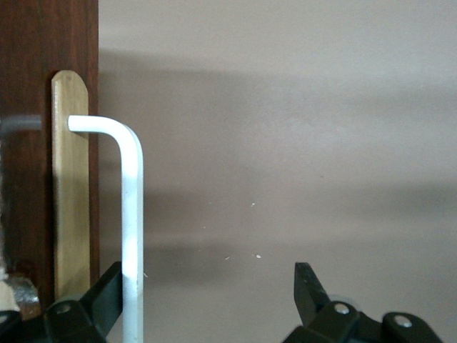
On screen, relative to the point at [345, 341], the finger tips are higher.
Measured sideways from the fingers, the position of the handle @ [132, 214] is 3.5 centimeters to the left.
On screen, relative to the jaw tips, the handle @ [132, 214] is higher.
